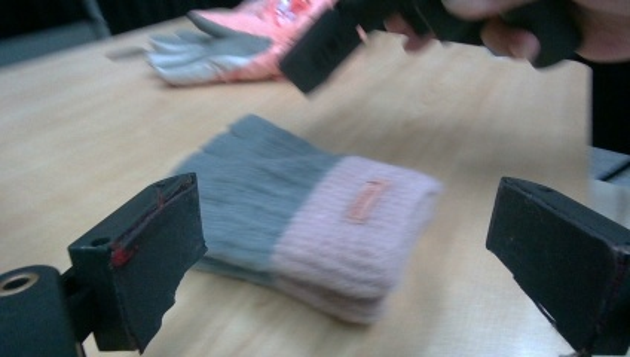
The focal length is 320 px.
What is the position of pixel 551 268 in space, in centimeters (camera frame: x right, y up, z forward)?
(5.5, -2.1, 7.4)

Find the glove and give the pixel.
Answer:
(312, 208)

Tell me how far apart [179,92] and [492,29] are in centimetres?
28.4

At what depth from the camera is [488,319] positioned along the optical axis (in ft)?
0.463

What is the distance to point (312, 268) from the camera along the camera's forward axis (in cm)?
13.6

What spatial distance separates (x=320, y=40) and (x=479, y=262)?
0.135 m

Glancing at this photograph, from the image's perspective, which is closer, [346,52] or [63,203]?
[346,52]

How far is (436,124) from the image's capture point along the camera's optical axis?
0.886 feet

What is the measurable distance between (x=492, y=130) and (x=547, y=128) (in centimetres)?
4.5

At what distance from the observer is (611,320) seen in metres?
0.062

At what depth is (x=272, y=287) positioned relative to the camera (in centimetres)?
15.5

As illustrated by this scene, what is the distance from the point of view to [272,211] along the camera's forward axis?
6.86 inches

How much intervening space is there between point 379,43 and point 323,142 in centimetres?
25.1

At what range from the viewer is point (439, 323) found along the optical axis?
140 millimetres

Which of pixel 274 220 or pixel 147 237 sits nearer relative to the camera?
pixel 147 237

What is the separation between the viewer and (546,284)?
0.247ft

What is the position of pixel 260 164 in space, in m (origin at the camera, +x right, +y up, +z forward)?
(-0.036, 0.010, 0.212)

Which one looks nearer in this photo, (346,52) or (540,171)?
(346,52)
